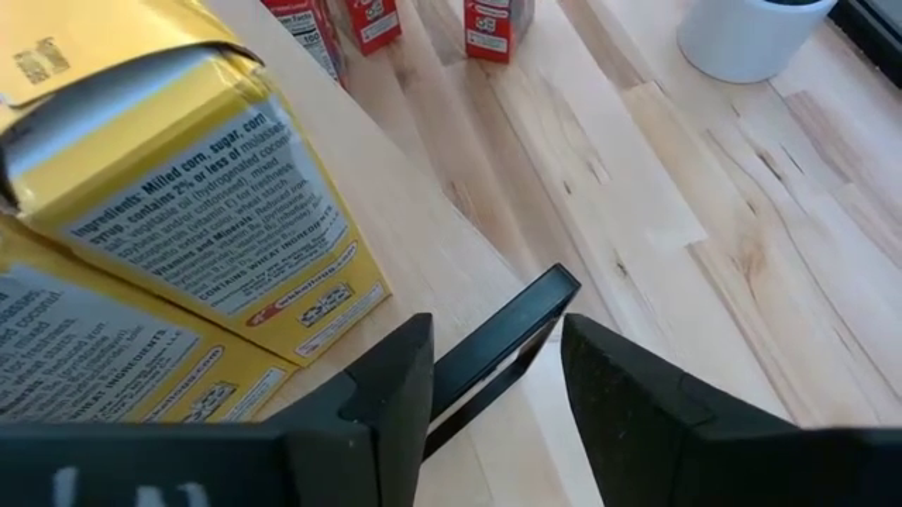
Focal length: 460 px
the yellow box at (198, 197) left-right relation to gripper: left
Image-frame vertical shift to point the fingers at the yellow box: up
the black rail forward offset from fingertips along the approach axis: 2.2 cm
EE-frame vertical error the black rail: down: 1.6 cm
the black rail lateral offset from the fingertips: right: 0.3 cm
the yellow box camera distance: 7.2 cm
